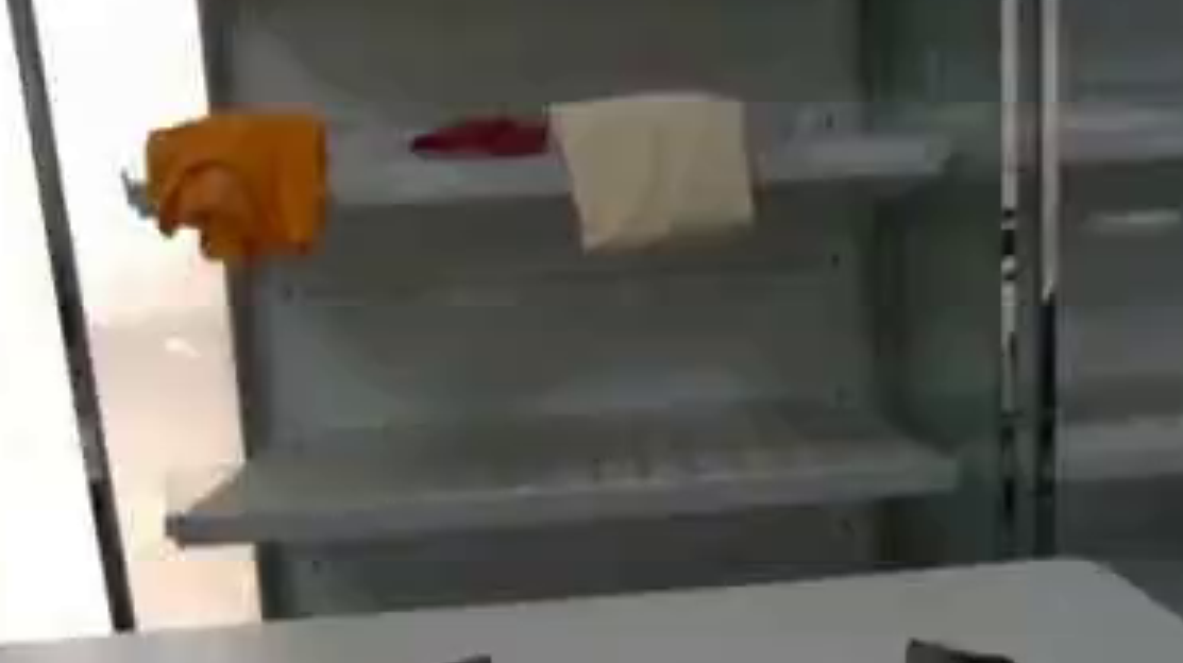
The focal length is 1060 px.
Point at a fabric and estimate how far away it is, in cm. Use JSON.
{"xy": [652, 151], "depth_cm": 113.9}
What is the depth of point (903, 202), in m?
1.41
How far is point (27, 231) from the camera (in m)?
1.70
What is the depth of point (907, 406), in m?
1.47
